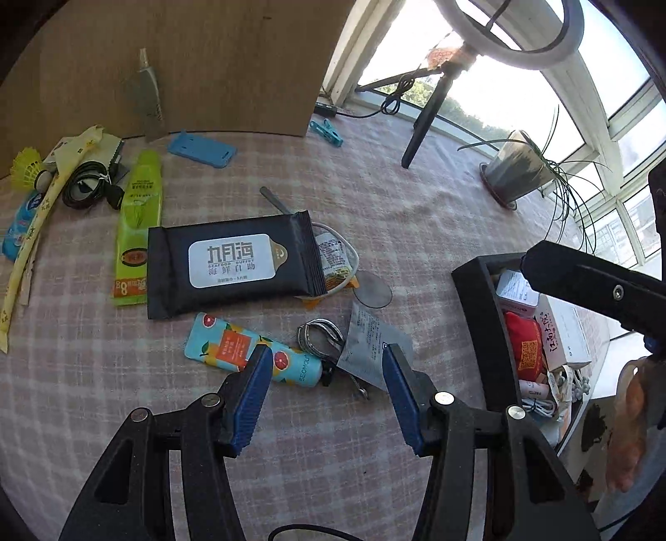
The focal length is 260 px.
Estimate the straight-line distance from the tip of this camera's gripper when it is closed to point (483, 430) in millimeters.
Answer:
87

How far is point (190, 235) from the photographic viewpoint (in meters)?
0.184

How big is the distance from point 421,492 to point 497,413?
20.9 cm

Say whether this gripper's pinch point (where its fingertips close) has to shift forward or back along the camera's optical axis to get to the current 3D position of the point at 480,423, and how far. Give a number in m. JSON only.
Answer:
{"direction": "back", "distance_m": 0.068}

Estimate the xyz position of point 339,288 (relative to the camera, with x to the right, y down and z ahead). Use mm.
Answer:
(9, 5, 209)

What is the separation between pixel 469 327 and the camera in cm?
27.5

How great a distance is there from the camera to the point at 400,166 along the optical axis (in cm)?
34.5

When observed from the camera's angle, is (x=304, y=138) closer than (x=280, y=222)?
No

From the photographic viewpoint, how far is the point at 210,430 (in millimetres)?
61

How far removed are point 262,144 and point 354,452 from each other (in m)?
0.337

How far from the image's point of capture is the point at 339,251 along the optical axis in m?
0.229

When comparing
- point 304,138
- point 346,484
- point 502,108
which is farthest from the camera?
point 502,108

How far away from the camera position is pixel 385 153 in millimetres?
344

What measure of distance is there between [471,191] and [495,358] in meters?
0.319

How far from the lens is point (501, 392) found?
22.9 cm

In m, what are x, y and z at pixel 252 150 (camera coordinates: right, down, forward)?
(-0.088, -0.154, 0.259)

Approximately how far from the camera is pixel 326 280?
0.697 feet

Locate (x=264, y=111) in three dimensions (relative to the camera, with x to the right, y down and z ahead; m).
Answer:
(-0.076, -0.203, 0.248)

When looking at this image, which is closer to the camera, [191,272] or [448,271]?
[191,272]

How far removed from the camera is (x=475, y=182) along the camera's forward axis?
0.430 metres

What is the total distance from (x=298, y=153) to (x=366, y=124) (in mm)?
166

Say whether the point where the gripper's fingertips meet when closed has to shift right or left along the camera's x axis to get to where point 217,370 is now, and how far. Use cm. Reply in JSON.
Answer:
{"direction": "left", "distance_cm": 8.4}

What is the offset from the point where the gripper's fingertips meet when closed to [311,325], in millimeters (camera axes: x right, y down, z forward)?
(-14, 1, 76)

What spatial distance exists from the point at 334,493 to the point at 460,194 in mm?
456

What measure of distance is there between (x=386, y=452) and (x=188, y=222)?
276 millimetres

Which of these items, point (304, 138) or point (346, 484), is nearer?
point (346, 484)

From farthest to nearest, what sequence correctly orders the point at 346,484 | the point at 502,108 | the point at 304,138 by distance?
1. the point at 502,108
2. the point at 304,138
3. the point at 346,484
